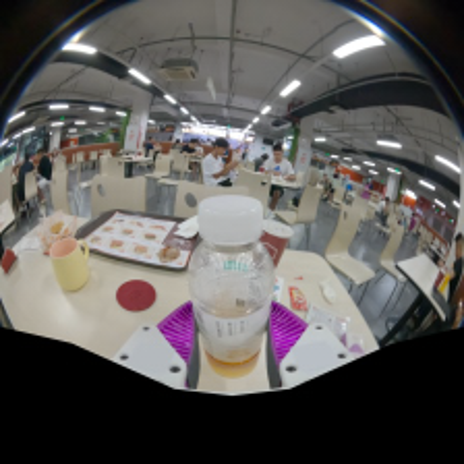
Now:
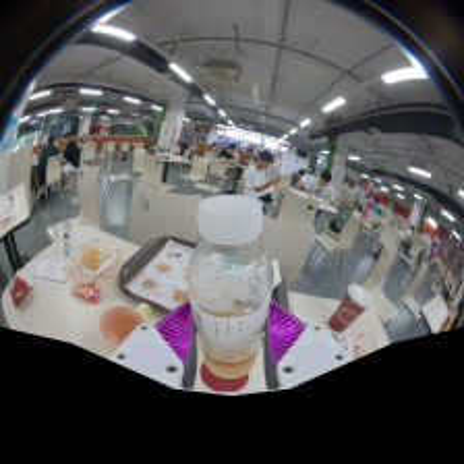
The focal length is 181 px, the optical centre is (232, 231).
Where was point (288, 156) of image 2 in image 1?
[255, 145]
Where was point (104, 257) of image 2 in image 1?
[64, 224]
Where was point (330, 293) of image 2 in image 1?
hidden
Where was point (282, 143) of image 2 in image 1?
[247, 134]
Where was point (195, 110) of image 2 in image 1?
[159, 111]
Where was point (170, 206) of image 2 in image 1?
[120, 188]
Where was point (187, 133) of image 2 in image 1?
[151, 134]
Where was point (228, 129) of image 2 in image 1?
[193, 126]
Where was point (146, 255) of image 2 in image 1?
[95, 222]
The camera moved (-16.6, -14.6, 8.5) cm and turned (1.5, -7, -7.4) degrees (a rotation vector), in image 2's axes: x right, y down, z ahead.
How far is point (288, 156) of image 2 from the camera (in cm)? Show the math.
In image 1: (255, 145)
Lens distortion: too large to triangulate
Estimated depth ≈ 699.3 cm
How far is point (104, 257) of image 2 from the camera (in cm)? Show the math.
In image 1: (64, 224)
Lens distortion: too large to triangulate
Estimated depth ≈ 39.3 cm
